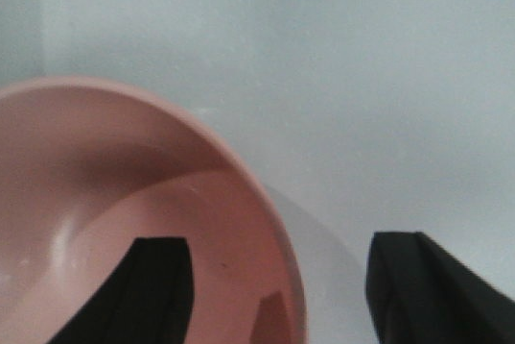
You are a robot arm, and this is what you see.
right of the claw: the pink bowl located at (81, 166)? Answer yes or no. -> no
depth from camera for the pink bowl -> Depth: 17.4cm.
